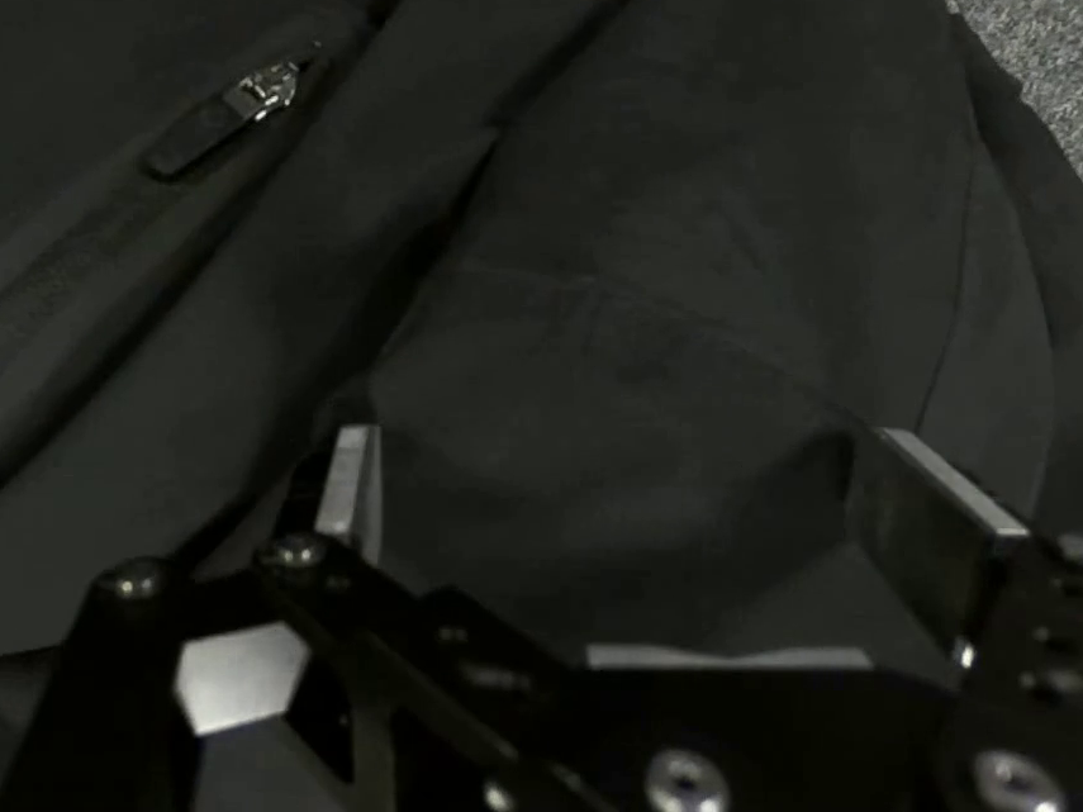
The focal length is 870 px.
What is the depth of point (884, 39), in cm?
18.4
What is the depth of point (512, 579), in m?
0.15
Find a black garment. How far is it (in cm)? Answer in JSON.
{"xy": [652, 221], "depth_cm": 15.2}
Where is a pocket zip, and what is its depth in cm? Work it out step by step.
Pixel: (264, 91)
Opposite edges: (144, 170), (317, 58)
Size in pixels = √((317 - 144)² + (170 - 58)²) = 206 px
Actual size ≈ 4.2 cm
Depth = focal length · actual size / size in pixels = 870 · 4.2 / 206 = 17.7 cm
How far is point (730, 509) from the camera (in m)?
0.15
